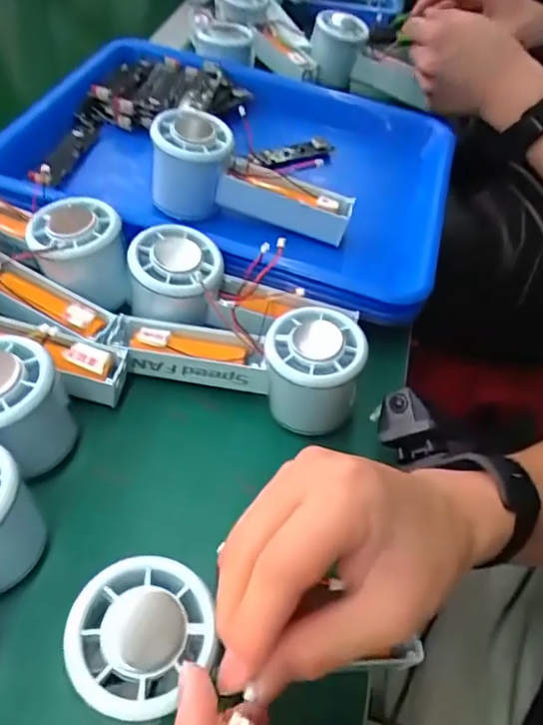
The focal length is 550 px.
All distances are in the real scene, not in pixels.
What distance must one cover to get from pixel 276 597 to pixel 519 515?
5.50 inches

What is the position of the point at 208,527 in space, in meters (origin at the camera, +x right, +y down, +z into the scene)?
(-0.036, 0.093, 0.313)

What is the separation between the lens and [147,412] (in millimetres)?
338

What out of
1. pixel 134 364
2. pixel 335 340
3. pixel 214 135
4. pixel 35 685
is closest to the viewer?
pixel 35 685

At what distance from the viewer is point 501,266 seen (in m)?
0.575

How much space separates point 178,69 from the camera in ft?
1.687

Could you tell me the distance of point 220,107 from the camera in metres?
0.510

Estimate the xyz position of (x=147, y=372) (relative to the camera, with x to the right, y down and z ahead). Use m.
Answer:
(-0.077, 0.006, 0.343)

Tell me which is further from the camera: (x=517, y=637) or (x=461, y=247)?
(x=461, y=247)

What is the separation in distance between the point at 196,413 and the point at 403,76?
0.439 meters

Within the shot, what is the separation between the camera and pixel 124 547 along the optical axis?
29.8cm

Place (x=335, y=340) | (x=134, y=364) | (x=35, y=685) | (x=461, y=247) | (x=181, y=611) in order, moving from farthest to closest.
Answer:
(x=461, y=247) > (x=134, y=364) > (x=335, y=340) > (x=35, y=685) > (x=181, y=611)

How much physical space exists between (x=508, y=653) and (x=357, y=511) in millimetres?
316

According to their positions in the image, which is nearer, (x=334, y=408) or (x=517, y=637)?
(x=334, y=408)

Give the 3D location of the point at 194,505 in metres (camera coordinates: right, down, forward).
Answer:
(-0.044, 0.082, 0.318)

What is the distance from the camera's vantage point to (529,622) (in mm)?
415

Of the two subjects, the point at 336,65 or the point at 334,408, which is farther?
the point at 336,65

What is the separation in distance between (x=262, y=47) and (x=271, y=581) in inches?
21.55

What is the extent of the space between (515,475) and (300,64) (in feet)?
1.577

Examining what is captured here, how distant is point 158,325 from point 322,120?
27.8cm

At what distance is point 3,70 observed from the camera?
1.241 m

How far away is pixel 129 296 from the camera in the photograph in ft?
1.204

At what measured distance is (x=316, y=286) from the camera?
0.364 meters
